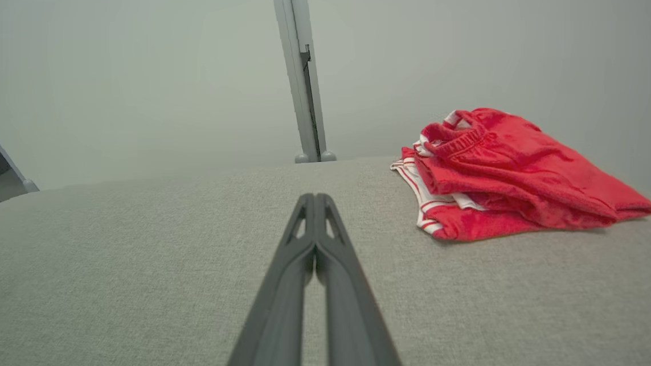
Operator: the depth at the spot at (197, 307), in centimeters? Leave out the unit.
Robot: 22.1
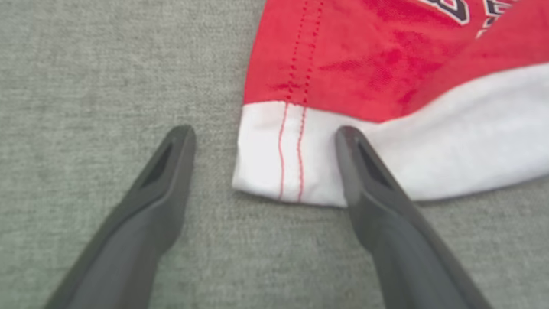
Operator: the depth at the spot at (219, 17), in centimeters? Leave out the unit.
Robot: 12.7
